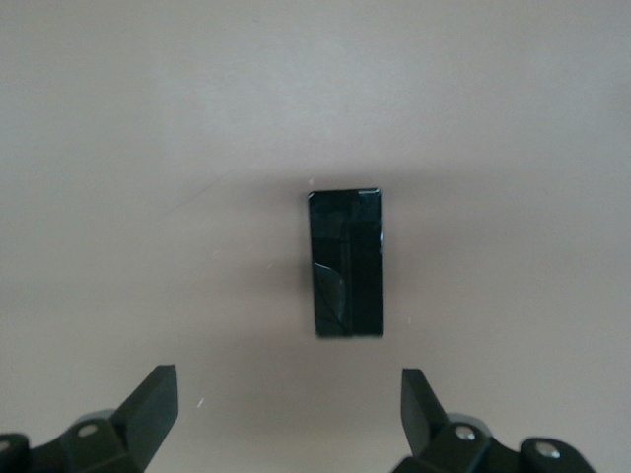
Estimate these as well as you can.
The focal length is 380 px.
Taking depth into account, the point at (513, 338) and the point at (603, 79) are 0.27 m apart.
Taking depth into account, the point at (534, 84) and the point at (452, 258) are 0.18 m apart.
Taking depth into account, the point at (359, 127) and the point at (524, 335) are 0.28 m apart.
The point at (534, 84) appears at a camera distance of 0.35 m.
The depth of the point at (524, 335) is 0.41 m.
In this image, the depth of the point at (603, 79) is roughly 0.34 m.
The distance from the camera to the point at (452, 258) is 0.39 m.
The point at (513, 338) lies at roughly 0.41 m from the camera.
